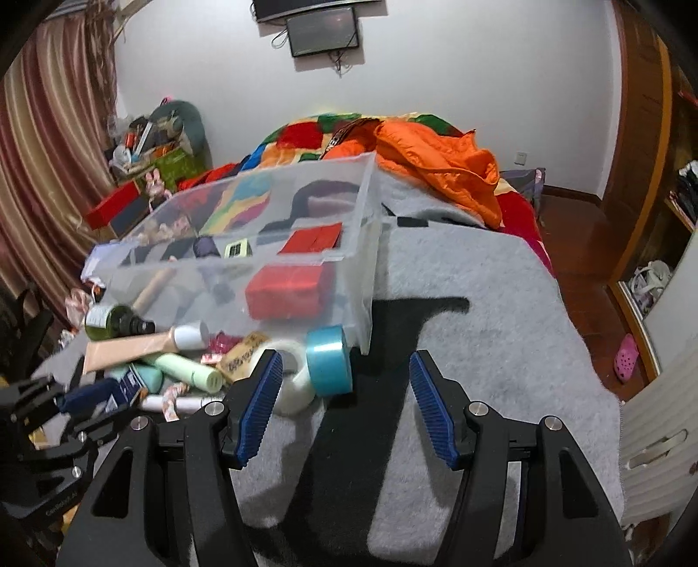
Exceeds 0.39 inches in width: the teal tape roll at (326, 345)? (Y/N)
Y
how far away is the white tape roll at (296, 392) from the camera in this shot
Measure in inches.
It's about 5.1 inches away.
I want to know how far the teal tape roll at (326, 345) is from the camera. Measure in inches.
Its depth is about 5.3 inches.
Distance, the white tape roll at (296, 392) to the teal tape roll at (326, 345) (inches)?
I'd say 1.2 inches.
